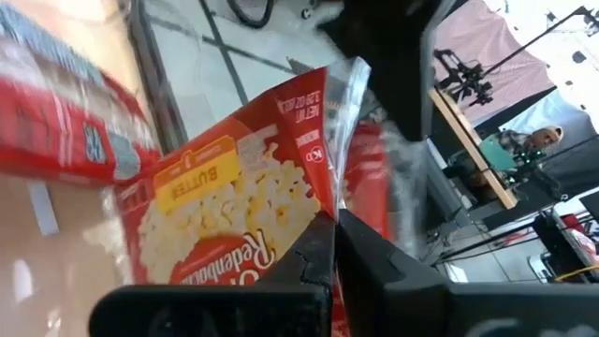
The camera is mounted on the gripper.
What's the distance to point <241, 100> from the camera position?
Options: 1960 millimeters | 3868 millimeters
1960 millimeters
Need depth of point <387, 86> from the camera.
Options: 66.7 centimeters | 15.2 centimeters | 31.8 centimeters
15.2 centimeters
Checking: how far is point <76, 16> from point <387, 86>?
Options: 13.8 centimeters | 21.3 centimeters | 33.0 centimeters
33.0 centimeters
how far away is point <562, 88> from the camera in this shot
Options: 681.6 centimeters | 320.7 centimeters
320.7 centimeters
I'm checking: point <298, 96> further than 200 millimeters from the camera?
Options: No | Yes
No
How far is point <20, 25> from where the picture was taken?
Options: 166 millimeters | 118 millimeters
166 millimeters
